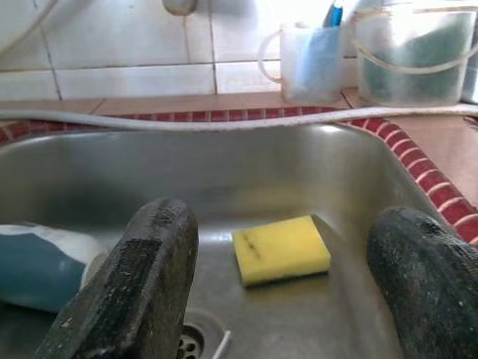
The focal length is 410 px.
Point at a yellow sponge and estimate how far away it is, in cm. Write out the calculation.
Location: (282, 249)
Endpoints: (237, 259), (323, 242)
Size in the image = √((323 − 237)² + (259 − 242)²) = 88 px
True size ≈ 9.3 cm
Distance = focal length × true size / size in the image = 410 × 9.3 / 88 = 43.3 cm
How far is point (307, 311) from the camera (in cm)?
40.1
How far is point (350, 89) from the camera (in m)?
0.45
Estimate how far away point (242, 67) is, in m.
0.48
